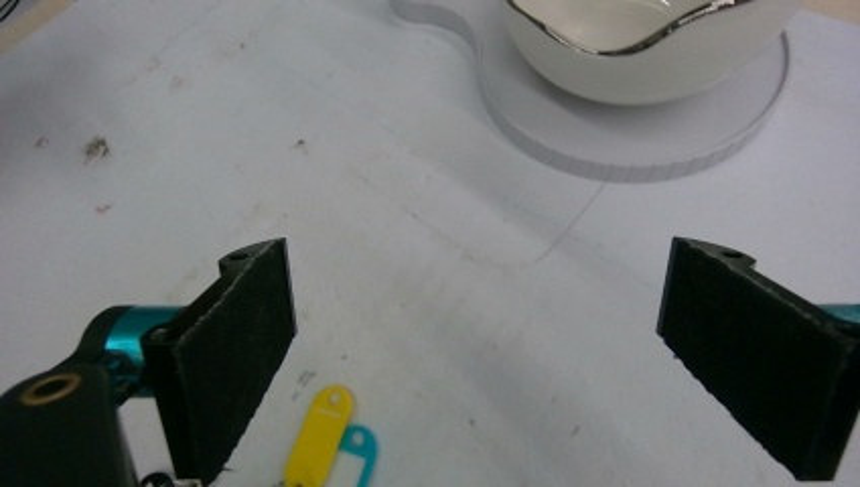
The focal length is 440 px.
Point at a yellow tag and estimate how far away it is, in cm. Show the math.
Location: (315, 449)
Edges: (301, 430), (337, 445)
Apparent span = √((337 − 301)² + (445 − 430)²) = 39 px
Actual span ≈ 1.8 cm
Distance from the camera = focal length × actual span ÷ apparent span = 440 × 1.8 ÷ 39 = 20.3 cm
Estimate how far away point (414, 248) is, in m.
0.24
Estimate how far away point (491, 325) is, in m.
0.21
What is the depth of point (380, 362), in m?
0.21
